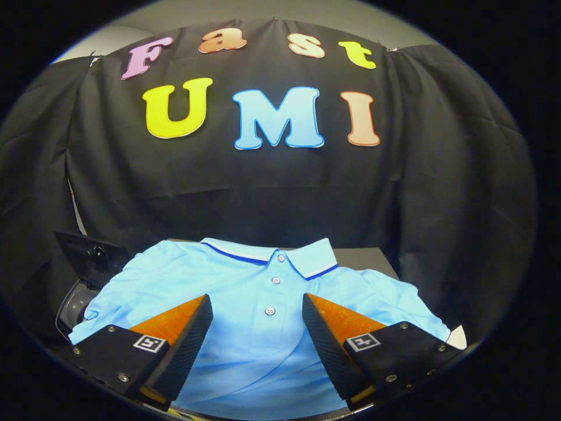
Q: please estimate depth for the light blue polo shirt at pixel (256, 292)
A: 6.9 inches.
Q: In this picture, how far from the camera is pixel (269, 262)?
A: 8.3 inches.
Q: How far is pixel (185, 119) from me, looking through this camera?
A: 24.8 inches.
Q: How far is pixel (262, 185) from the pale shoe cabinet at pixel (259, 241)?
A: Not in this picture.
